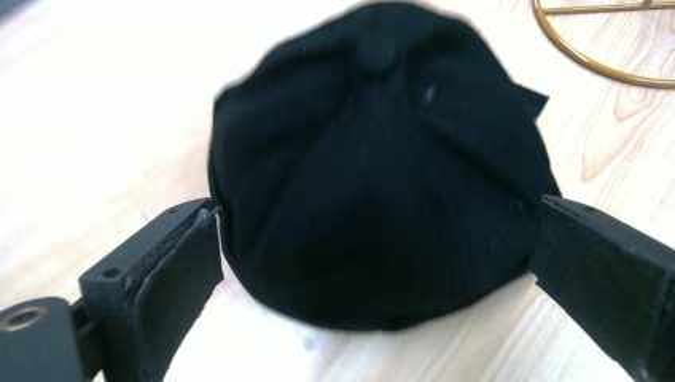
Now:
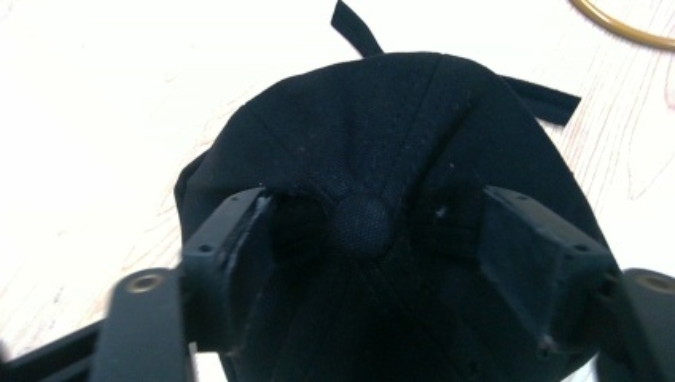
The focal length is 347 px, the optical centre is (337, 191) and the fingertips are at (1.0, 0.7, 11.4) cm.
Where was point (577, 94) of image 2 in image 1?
[546, 95]
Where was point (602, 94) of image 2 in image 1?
[567, 103]
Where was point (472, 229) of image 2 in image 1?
[452, 112]
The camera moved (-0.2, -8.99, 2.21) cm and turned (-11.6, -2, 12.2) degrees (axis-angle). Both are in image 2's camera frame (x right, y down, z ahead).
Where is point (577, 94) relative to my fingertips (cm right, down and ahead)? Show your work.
In image 1: (546, 95)
Lens distortion: small
With the camera's turn undone = (546, 95) rotated by (11.6, 2, -12.2) degrees = (548, -40)
Parallax in y = -40 - 94 = -134 px
Pixels from centre = -40 - 191 = -231 px
Depth = (focal length · move down - pixels from centre · move ahead) / parallax = (347 · (-8.99) - (-231) · 2.21) / (-134) = (-3119.53 - (-510.51)) / (-134) = -2609.02 / (-134) = 19.5 cm
Right of the camera = (x - centre x) · depth / focal length = (577 - 337) · 19.5 / 347 = 13.5 cm
Down from the camera = (y - centre y) · depth / focal length = (94 - 191) · 19.5 / 347 = -5.5 cm
From the fingertips = (right, down, depth) - fingertips = (13.5, -5.5, 19.5) - (1.0, 0.7, 11.4) = (12.5, -6.2, 8.1) cm
Would closing now pinch that exact spot? no
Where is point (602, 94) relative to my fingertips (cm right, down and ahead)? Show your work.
In image 1: (567, 103)
Lens distortion: small
With the camera's turn undone = (567, 103) rotated by (11.6, 2, -12.2) degrees = (573, -36)
Parallax in y = -36 - 94 = -130 px
Pixels from centre = -36 - 191 = -227 px
Depth = (focal length · move down - pixels from centre · move ahead) / parallax = (347 · (-8.99) - (-227) · 2.21) / (-130) = (-3119.53 - (-501.67)) / (-130) = -2617.86 / (-130) = 20.1 cm
Right of the camera ≈ 15.5 cm
Down from the camera ≈ -5.7 cm
From the fingertips = (right, down, depth) - fingertips = (15.5, -5.7, 20.1) - (1.0, 0.7, 11.4) = (14.5, -6.4, 8.7) cm
Would closing now pinch that exact spot? no
